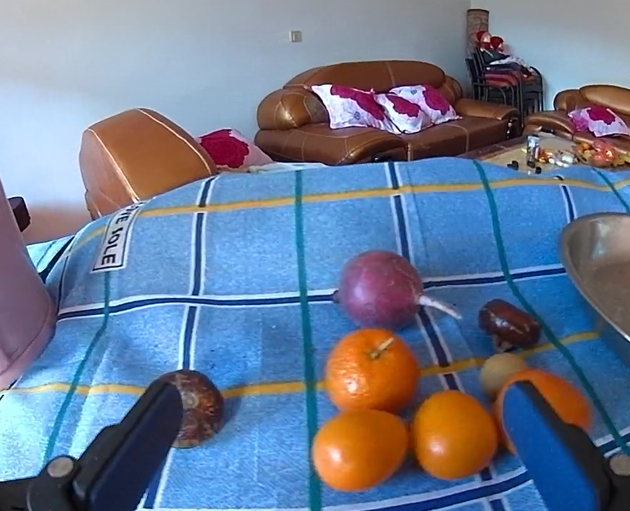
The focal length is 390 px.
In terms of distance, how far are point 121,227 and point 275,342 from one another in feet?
0.569

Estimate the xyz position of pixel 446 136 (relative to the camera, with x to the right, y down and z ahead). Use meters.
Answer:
(0.866, -0.804, 2.384)

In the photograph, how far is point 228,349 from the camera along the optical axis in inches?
9.14

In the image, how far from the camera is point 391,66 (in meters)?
2.872

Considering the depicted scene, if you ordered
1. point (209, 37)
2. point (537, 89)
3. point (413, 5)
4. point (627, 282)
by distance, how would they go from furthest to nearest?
point (537, 89), point (413, 5), point (209, 37), point (627, 282)

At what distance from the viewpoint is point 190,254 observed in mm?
287

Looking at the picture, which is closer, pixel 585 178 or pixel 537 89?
pixel 585 178

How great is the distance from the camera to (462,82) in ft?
12.355

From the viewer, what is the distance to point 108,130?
113.6 cm

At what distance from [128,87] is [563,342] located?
240.7 cm

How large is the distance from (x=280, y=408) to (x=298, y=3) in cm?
295.8

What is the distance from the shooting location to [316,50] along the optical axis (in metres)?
2.650

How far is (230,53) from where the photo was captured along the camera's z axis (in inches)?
89.11

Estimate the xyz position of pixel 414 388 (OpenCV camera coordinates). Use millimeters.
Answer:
(47, 64, 172)

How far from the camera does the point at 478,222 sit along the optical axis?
0.941ft

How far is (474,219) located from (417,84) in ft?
10.277

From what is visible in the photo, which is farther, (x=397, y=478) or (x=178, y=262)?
(x=178, y=262)

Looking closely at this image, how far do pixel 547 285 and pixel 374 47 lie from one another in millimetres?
3271

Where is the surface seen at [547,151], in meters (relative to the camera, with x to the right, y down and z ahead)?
(1.178, -0.549, 1.661)

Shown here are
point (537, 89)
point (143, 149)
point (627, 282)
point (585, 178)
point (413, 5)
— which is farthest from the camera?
point (537, 89)

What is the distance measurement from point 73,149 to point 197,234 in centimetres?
213.9

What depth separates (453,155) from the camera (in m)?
2.453

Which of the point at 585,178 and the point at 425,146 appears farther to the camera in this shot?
the point at 425,146
